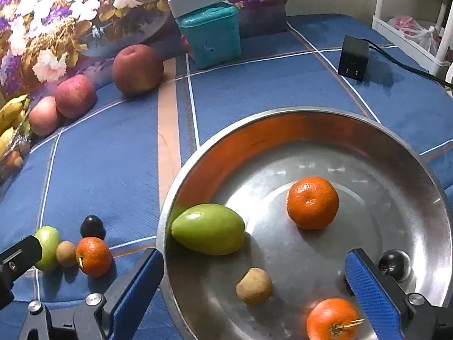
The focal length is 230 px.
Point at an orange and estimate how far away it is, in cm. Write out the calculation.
Location: (311, 198)
Edge pixels: (286, 203), (338, 203)
Apparent span = 338 − 286 = 52 px
Physical span ≈ 3.8 cm
Depth = focal length × physical span / apparent span = 230 × 3.8 / 52 = 16.8 cm
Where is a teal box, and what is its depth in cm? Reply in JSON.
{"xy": [210, 30], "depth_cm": 25.6}
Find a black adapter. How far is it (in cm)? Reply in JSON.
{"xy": [353, 56], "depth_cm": 24.2}
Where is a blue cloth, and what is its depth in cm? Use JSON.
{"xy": [101, 165], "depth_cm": 23.6}
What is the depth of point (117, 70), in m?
0.250
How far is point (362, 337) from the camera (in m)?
0.132
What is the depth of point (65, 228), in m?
0.199
